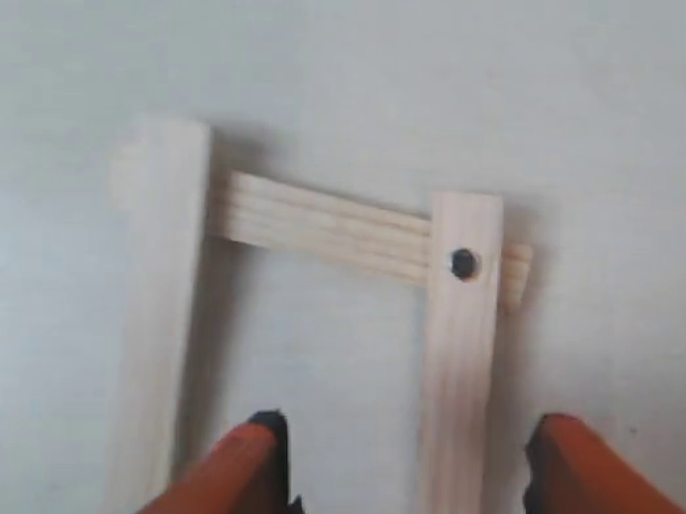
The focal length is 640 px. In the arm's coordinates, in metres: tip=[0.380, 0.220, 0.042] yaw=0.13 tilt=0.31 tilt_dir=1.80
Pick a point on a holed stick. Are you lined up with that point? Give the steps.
Holed stick: at (459, 395)
Where the gripper would land: (418, 400)
Gap right in the picture ~ 0.010 m
Gap up in the picture ~ 0.002 m
Picture right, in the arm's axes = (cos(yaw), sin(yaw)) = (cos(0.13), sin(0.13)) = (0.992, 0.130)
Picture up, in the arm's axes = (-sin(yaw), cos(yaw)) = (-0.130, 0.992)
Move = gap right * picture right + gap up * picture up = 0.010 * (0.992, 0.130) + 0.002 * (-0.130, 0.992) = (0.010, 0.003) m
Target = tip + move = (0.380, 0.220) + (0.010, 0.003) = (0.390, 0.223) m
Length of the move = sqrt(0.010**2 + 0.003**2) = 0.010 m
Lined up (within 0.02 m)? 0.010 < 0.02, so yes
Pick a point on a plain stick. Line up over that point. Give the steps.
Plain stick: at (159, 302)
Where the gripper would land: (418, 400)
Gap right in the picture ~ -0.067 m
Gap up in the picture ~ 0.024 m
Picture right, in the arm's axes = (cos(yaw), sin(yaw)) = (cos(0.13), sin(0.13)) = (0.992, 0.130)
Picture up, in the arm's axes = (-sin(yaw), cos(yaw)) = (-0.130, 0.992)
Move = gap right * picture right + gap up * picture up = -0.067 * (0.992, 0.130) + 0.024 * (-0.130, 0.992) = (-0.070, 0.015) m
Target = tip + move = (0.380, 0.220) + (-0.070, 0.015) = (0.310, 0.235) m
Length of the move = sqrt((-0.070)**2 + 0.015**2) = 0.072 m
Lined up to begin with (within 0.02 m)? 0.072 >= 0.02, so no
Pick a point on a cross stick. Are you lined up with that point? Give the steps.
Cross stick: at (329, 227)
Where the gripper would land: (418, 400)
Gap right in the picture ~ -0.024 m
Gap up in the picture ~ 0.045 m
Picture right, in the arm's axes = (cos(yaw), sin(yaw)) = (cos(0.13), sin(0.13)) = (0.992, 0.130)
Picture up, in the arm's axes = (-sin(yaw), cos(yaw)) = (-0.130, 0.992)
Move = gap right * picture right + gap up * picture up = -0.024 * (0.992, 0.130) + 0.045 * (-0.130, 0.992) = (-0.030, 0.042) m
Target = tip + move = (0.380, 0.220) + (-0.030, 0.042) = (0.350, 0.262) m
Length of the move = sqrt((-0.030)**2 + 0.042**2) = 0.052 m
Lined up (within 0.02 m)? 0.052 >= 0.02, so no
